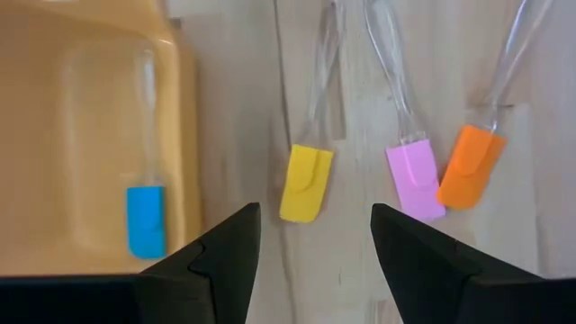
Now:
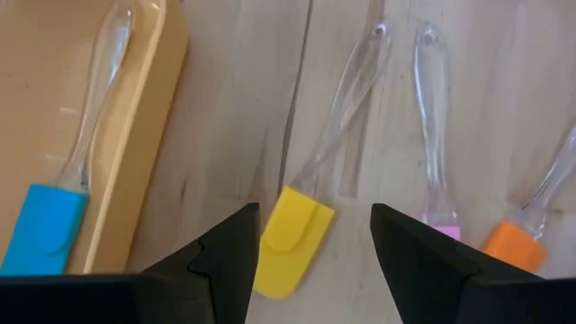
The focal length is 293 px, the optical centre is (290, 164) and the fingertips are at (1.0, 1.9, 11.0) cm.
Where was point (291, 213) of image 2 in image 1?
[301, 162]
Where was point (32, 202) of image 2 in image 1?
[132, 200]
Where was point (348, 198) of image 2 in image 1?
[341, 140]
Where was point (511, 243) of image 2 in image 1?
[473, 141]
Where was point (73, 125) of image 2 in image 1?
[138, 142]
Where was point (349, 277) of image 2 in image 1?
[356, 197]
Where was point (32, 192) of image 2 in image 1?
[130, 193]
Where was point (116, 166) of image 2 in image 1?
[178, 164]
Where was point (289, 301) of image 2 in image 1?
[315, 222]
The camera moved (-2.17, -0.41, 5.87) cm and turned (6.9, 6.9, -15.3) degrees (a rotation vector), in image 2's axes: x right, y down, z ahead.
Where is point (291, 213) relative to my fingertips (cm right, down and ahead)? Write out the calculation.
Same point in image 1: (301, 162)
Lens distortion: small
Without the rotation = (301, 162) rotated by (-6.9, -6.9, 15.3) degrees = (261, 195)
Disparity in x = 261 - 291 = -30 px
Pixels from centre = 261 - 290 = -29 px
Depth = (focal length * move right - pixels from centre * move ahead) / disparity = (293 * (-2.17) - (-29) * 5.87) / (-30) = (-635.81 - (-170.23)) / (-30) = -465.58 / (-30) = 15.5 cm
Right of the camera = (x - centre x) * depth / focal length = (291 - 290) * 15.5 / 293 = 0.1 cm
Down from the camera = (y - centre y) * depth / focal length = (213 - 164) * 15.5 / 293 = 2.6 cm
From the fingertips = (right, down, depth) - fingertips = (0.1, 2.6, 15.5) - (1.0, 1.9, 11.0) = (-0.9, 0.7, 4.5) cm
Between the fingers? no
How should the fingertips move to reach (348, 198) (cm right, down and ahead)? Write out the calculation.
Same point in image 1: (341, 140)
Lens distortion: small
Without the rotation = (341, 140) rotated by (-6.9, -6.9, 15.3) degrees = (305, 185)
Disparity in x = 305 - 348 = -43 px
Pixels from centre = 305 - 290 = 15 px
Depth = (focal length * move right - pixels from centre * move ahead) / disparity = (293 * (-2.17) - 15 * 5.87) / (-43) = (-635.81 - 88.05) / (-43) = -723.86 / (-43) = 16.8 cm
Right of the camera = (x - centre x) * depth / focal length = (348 - 290) * 16.8 / 293 = 3.3 cm
Down from the camera = (y - centre y) * depth / focal length = (198 - 164) * 16.8 / 293 = 1.9 cm
From the fingertips = (right, down, depth) - fingertips = (3.3, 1.9, 16.8) - (1.0, 1.9, 11.0) = (2.3, 0.0, 5.8) cm
Between the fingers? no
